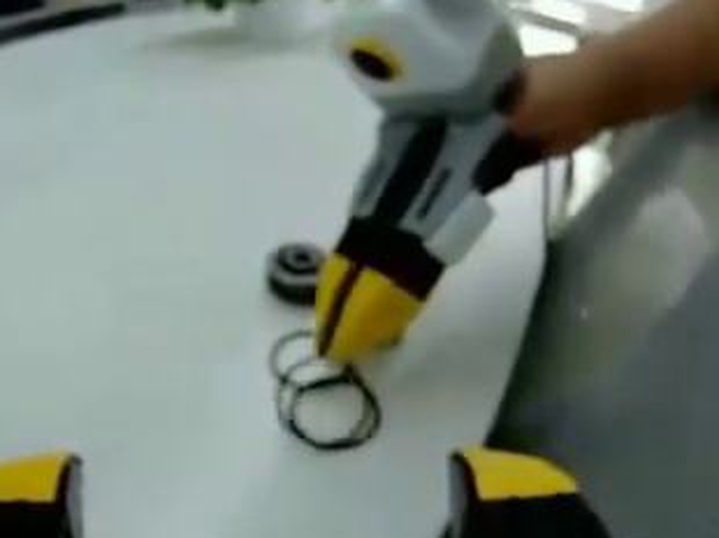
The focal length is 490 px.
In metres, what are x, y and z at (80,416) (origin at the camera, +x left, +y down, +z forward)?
(0.131, 0.075, 0.204)

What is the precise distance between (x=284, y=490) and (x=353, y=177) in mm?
305

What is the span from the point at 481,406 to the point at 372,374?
0.203ft

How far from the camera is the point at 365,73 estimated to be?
0.707 ft

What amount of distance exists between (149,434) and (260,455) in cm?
5.3

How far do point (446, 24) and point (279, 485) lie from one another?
20.8cm

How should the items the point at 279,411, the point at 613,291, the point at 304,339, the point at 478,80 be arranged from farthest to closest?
1. the point at 613,291
2. the point at 304,339
3. the point at 279,411
4. the point at 478,80

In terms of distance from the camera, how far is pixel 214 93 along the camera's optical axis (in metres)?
0.601

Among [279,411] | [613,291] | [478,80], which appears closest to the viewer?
[478,80]

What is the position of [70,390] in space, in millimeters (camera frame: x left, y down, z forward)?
(143, 65, 214)

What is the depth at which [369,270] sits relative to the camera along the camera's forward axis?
0.222m

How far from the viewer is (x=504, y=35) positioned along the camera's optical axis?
19.6 cm

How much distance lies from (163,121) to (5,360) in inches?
14.36

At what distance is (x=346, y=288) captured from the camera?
0.755 feet

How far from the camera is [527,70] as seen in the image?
0.232m

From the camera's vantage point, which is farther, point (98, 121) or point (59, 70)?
point (59, 70)

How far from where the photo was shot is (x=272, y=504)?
19.2 centimetres

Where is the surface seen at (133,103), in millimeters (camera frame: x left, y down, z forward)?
(280, -210, 549)

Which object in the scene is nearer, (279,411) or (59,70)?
(279,411)

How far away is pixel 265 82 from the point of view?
0.664 meters

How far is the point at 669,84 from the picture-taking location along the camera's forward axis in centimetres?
24.0

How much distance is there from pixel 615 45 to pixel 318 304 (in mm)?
227

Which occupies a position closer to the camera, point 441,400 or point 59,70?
point 441,400
